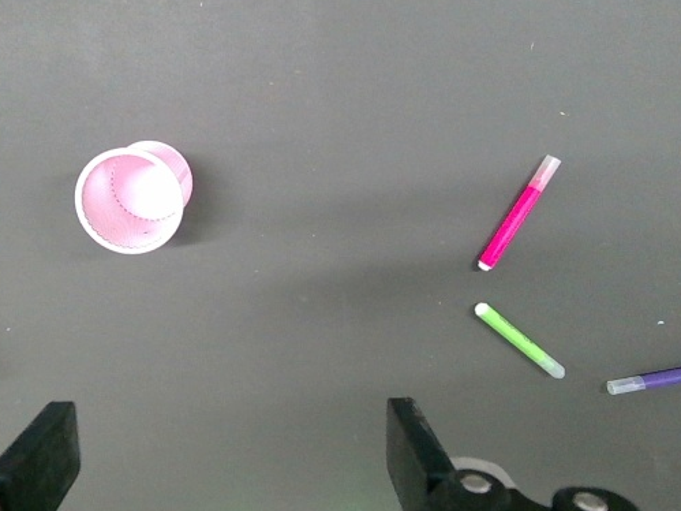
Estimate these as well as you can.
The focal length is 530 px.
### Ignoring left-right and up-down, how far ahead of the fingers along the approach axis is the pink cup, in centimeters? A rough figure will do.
Roughly 37 centimeters ahead of the tips.

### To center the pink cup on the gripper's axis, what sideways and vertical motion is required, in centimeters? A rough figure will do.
Correction is 12 centimeters to the left and 8 centimeters up.

